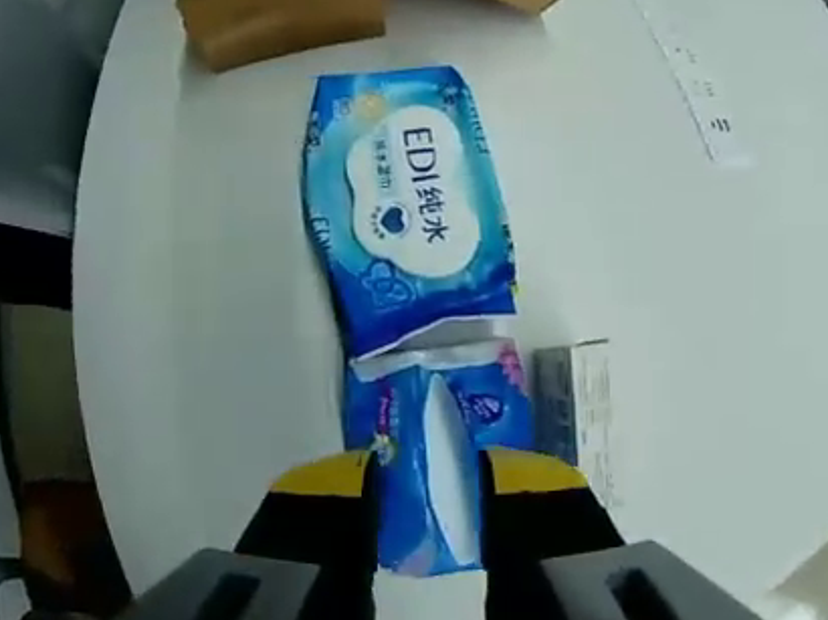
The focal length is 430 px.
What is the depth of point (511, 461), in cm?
9.9
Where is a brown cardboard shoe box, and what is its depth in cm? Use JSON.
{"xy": [245, 19], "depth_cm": 25.4}
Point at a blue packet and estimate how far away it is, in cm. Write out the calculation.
Location: (406, 217)
Edge pixels: (310, 226), (492, 174)
Apparent size = √((492 − 310)² + (226 − 174)²) = 189 px
Real size ≈ 11.6 cm
Distance from the camera = focal length × real size / apparent size = 430 × 11.6 / 189 = 26.4 cm
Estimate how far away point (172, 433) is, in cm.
24.4
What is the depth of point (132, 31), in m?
0.318
